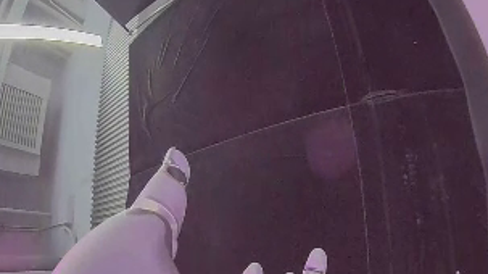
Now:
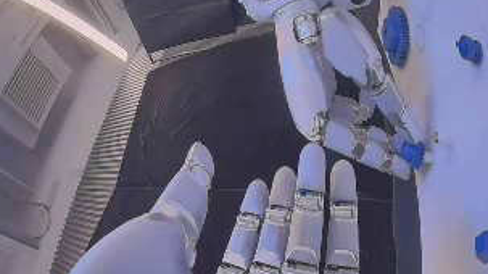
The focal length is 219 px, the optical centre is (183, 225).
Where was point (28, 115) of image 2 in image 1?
[23, 145]
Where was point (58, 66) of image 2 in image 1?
[38, 84]
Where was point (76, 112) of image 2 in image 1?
[69, 118]
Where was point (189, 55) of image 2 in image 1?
[166, 8]
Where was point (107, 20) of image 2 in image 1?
[69, 14]
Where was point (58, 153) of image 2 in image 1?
[64, 167]
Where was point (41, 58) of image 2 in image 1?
[17, 85]
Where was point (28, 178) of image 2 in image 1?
[42, 204]
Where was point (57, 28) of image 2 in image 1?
[23, 48]
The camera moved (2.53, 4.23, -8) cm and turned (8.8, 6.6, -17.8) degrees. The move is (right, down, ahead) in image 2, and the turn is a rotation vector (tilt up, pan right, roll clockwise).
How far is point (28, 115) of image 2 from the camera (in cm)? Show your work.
In image 1: (23, 145)
Lens distortion: too large to triangulate
Depth ≈ 166.5 cm
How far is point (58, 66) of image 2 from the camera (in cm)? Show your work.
In image 1: (38, 84)
Lens distortion: too large to triangulate
Depth ≈ 177.0 cm
